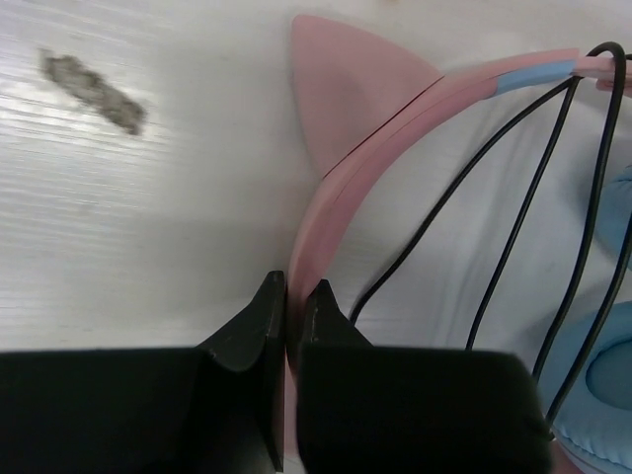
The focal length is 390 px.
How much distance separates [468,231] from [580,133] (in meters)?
0.066

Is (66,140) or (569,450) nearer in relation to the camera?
(66,140)

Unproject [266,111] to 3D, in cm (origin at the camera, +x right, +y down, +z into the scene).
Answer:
(-1.7, -4.4, 13.1)

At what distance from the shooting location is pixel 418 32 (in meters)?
0.137

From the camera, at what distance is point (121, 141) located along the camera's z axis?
0.122m

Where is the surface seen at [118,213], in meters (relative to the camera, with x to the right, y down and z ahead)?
(-0.065, -0.009, 0.128)

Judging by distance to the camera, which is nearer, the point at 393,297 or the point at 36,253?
the point at 36,253

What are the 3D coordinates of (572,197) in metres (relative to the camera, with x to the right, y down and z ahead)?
(0.120, -0.020, 0.180)

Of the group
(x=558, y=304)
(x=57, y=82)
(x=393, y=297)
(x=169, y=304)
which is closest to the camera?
(x=57, y=82)

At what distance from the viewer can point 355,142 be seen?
0.439 ft

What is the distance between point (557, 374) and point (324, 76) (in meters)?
0.152

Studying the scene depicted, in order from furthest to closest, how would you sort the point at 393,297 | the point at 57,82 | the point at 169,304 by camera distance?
the point at 393,297
the point at 169,304
the point at 57,82

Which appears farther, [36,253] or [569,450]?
[569,450]

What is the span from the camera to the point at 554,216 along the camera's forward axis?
18.0cm

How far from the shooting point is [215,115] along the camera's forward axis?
127 millimetres

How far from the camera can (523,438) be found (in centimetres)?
3.1

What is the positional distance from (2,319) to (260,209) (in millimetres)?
93

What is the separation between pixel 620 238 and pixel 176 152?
0.197 metres

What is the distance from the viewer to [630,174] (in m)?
0.165

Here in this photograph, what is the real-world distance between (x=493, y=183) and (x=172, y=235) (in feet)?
0.431

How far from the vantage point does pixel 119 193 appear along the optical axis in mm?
126

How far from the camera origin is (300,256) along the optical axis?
0.124 metres

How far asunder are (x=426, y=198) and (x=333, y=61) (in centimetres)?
6.6
